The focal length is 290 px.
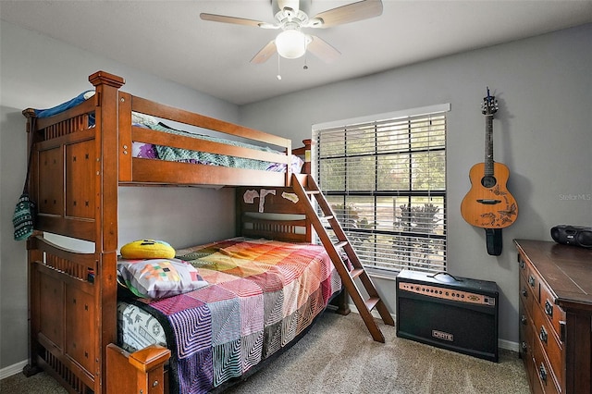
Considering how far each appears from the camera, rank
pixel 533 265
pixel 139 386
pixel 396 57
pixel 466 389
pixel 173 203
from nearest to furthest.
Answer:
pixel 139 386, pixel 533 265, pixel 466 389, pixel 396 57, pixel 173 203

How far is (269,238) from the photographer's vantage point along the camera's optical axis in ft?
12.1

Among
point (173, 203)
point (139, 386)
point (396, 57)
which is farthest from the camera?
point (173, 203)

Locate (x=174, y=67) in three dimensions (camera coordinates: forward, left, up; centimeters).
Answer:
(284, 117, 125)

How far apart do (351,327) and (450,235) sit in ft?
4.12

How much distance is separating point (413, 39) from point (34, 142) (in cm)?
294

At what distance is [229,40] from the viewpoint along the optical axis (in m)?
2.35

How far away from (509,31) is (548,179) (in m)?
1.18

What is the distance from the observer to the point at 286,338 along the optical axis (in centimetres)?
205

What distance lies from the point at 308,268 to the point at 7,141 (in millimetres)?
2418

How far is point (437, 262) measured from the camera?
9.07 feet

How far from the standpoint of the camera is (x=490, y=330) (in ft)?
7.27

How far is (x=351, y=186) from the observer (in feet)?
10.7

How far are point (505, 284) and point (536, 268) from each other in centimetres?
110

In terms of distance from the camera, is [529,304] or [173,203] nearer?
[529,304]

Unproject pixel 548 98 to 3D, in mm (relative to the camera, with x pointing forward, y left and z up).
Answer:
(2275, -1955, 761)

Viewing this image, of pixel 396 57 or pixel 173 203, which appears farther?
pixel 173 203

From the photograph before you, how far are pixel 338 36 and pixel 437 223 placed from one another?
6.12 feet

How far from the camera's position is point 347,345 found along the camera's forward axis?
2455mm

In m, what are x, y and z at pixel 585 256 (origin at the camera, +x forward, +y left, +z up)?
(1.73, -1.70, -0.35)

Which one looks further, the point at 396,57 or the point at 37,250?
the point at 396,57

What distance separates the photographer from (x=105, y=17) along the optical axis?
2.04 meters

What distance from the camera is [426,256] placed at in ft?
9.25
